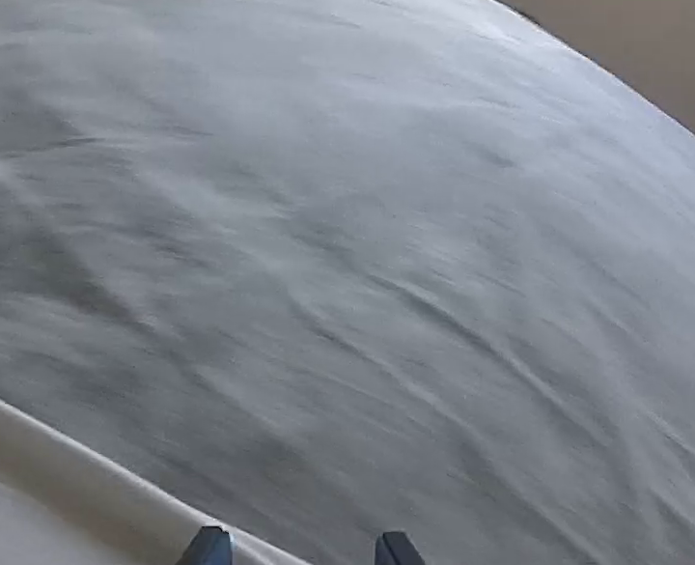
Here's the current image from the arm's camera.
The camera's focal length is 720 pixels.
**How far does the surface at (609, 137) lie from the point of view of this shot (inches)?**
30

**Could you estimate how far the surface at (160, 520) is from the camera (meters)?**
0.17

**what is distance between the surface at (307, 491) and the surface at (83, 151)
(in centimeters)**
18

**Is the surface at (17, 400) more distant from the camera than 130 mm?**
Yes

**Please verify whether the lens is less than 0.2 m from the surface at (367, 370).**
No

